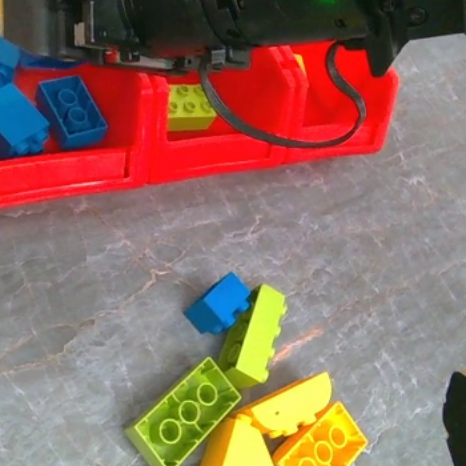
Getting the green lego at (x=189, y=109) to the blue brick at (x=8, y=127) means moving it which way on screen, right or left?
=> Left
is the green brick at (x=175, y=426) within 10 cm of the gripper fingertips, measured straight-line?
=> Nope
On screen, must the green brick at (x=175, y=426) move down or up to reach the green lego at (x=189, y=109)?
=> Up
